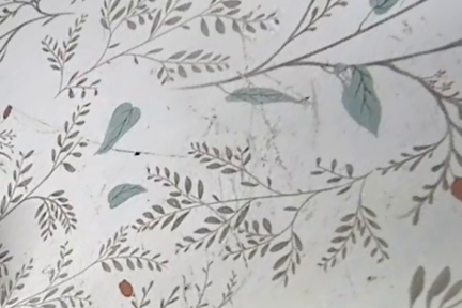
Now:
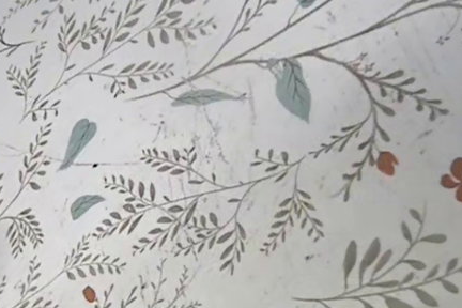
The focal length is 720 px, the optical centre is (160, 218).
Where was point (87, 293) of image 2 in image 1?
[123, 287]
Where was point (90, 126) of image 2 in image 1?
[133, 111]
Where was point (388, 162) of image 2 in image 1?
out of view
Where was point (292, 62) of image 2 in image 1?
[362, 70]
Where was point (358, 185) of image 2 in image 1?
[430, 209]
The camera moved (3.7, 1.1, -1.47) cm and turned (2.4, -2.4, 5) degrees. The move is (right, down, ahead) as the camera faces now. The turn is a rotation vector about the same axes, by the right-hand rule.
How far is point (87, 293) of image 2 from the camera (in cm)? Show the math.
Same point in image 1: (123, 287)
Lens distortion: small, but non-square pixels can throw off triangulation
Depth: about 36.2 cm
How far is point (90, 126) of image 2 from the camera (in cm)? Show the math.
Same point in image 1: (133, 111)
Lens distortion: small, but non-square pixels can throw off triangulation
Depth: about 40.1 cm
